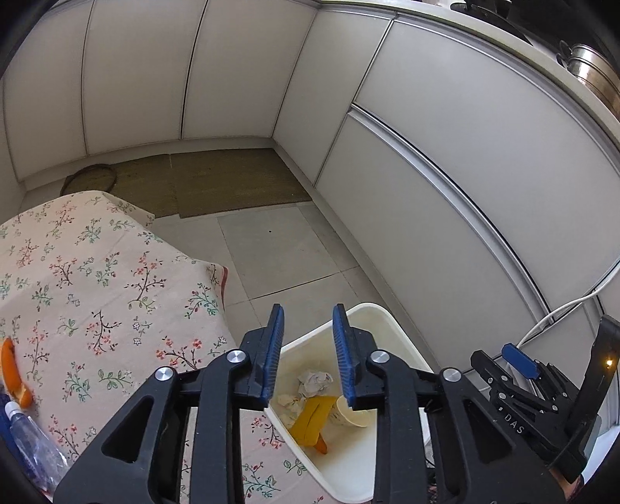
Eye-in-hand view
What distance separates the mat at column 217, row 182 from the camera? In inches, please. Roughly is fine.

About 31 inches.

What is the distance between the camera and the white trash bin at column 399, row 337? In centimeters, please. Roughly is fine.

32 centimeters.

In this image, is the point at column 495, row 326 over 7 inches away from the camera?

yes

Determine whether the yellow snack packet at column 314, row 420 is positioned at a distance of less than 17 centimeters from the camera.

no

